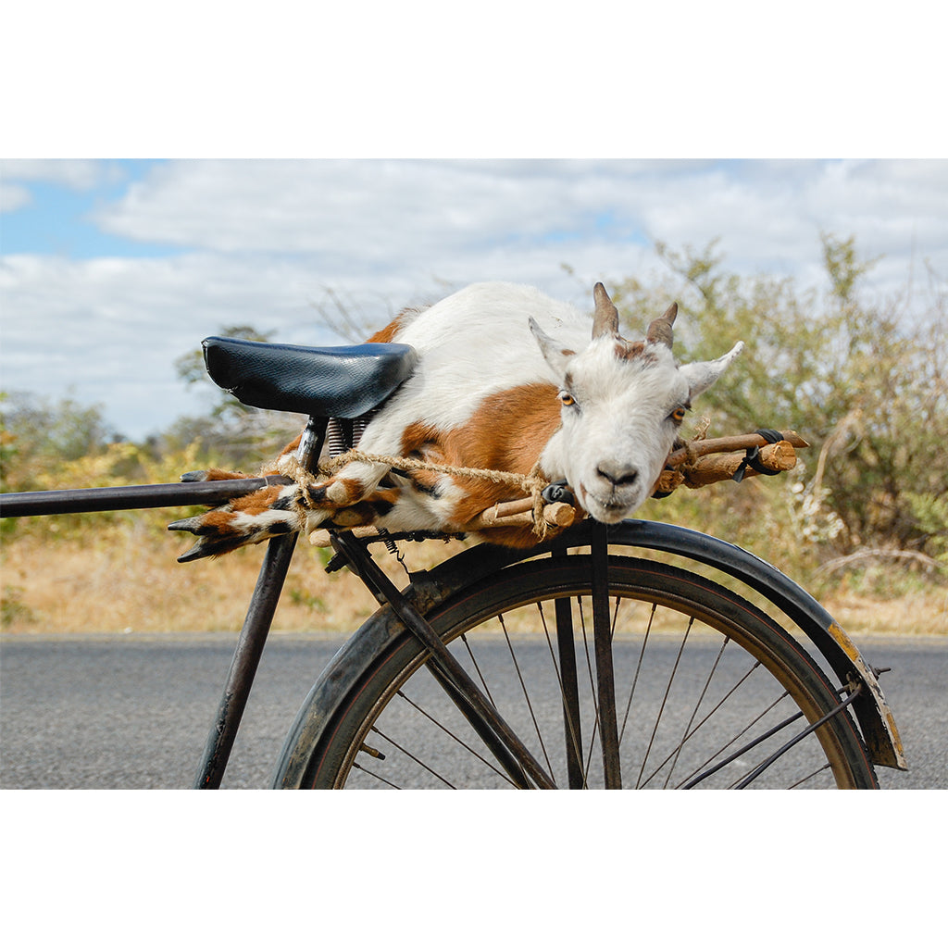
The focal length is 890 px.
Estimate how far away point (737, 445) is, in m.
1.641
